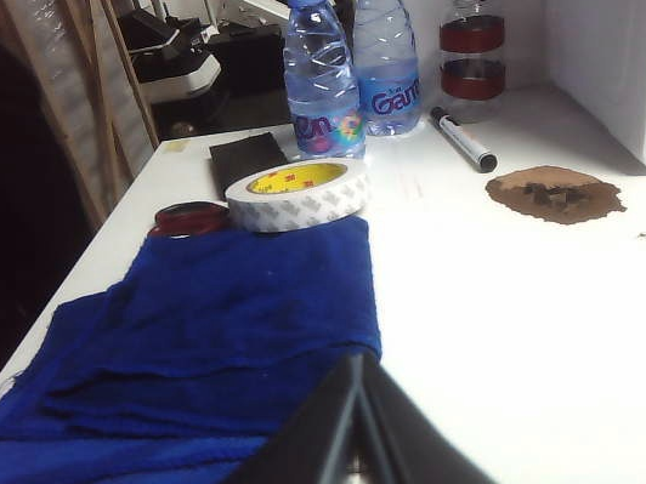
The distance from the camera to the surface at <119, 113> comes out to 88.4 inches.
The distance from the camera to the surface at <339, 124> comes out to 19.5 inches.
The distance from the camera to the surface at <545, 74> comes out to 24.9 inches.
The distance from the camera to the surface at <165, 69> comes out to 110.5 inches.
The distance from the camera to the surface at <162, 457> comes out to 11.4 inches.
The distance from the camera to the surface at <583, 427> comes out to 10.1 inches.
